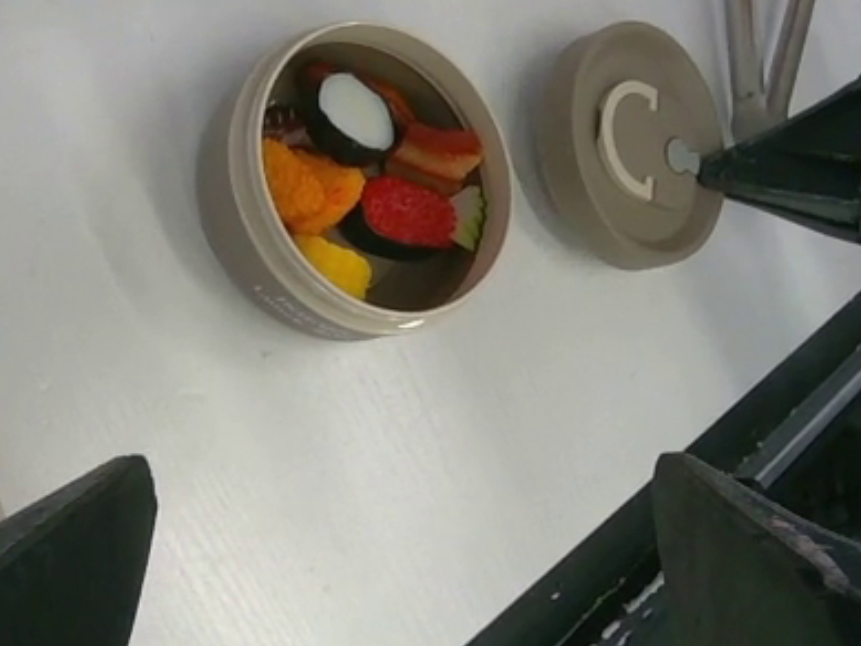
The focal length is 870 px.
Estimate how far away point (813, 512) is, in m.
0.506
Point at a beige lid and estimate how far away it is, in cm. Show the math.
Pixel: (627, 129)
Edges: (629, 23), (629, 268)
Apparent span = 268 - 23 = 245 px
Physical span ≈ 11.4 cm
Distance from the camera = focal length * physical span / apparent span = 870 * 11.4 / 245 = 40.5 cm
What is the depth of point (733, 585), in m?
0.112
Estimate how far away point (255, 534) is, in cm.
32.2
